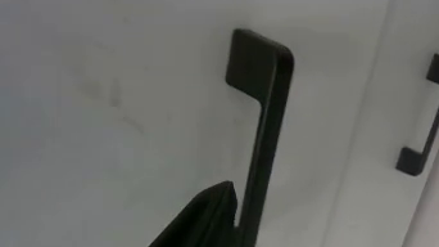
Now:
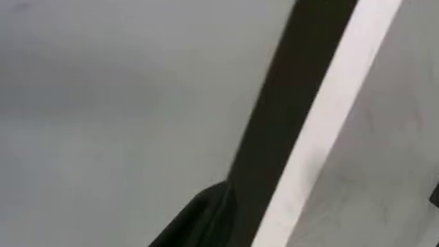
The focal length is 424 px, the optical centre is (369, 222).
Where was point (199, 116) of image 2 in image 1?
out of view
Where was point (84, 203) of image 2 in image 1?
out of view
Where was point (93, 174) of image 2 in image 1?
out of view
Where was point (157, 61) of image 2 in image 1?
out of view
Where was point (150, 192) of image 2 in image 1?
out of view
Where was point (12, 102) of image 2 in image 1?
out of view
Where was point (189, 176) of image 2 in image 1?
out of view
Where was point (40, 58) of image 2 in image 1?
out of view
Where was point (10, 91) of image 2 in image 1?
out of view
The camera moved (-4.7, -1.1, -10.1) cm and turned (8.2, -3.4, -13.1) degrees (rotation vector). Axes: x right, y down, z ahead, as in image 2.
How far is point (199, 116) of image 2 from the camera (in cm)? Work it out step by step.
Same point in image 1: out of view, so can't triangulate
Depth by eye ≈ 14.4 cm
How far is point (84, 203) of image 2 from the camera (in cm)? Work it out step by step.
Same point in image 1: out of view, so can't triangulate
Depth by eye ≈ 13.5 cm
